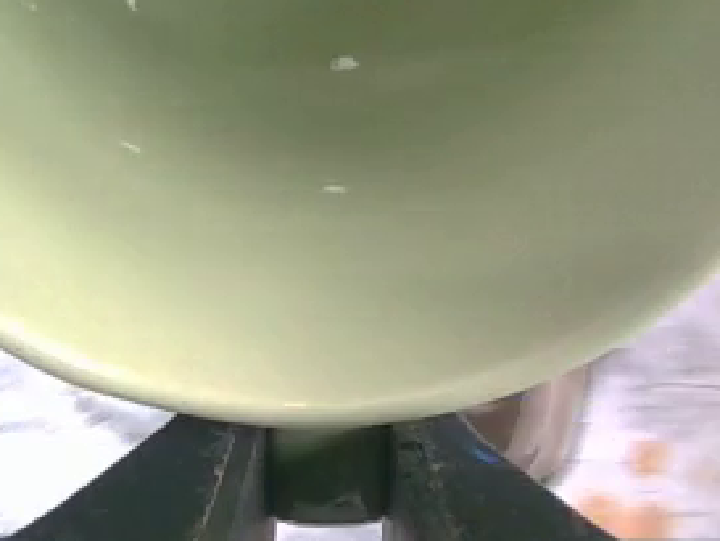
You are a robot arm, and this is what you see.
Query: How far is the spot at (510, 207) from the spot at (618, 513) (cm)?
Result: ~49.1 cm
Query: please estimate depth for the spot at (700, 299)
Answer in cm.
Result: ~59.7 cm
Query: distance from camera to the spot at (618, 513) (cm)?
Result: ~56.2 cm
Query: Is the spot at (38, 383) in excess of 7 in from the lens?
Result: yes
